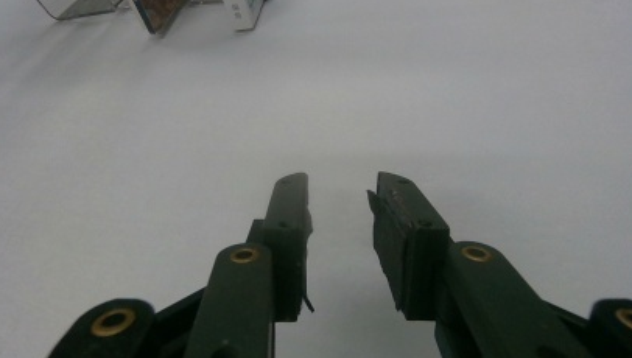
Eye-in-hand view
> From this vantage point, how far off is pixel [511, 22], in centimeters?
I'd say 20.7 cm.
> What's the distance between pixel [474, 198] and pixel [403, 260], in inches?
I get 3.2 in.
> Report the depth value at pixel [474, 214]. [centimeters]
14.0 cm or so.
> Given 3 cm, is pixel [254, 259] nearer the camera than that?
No
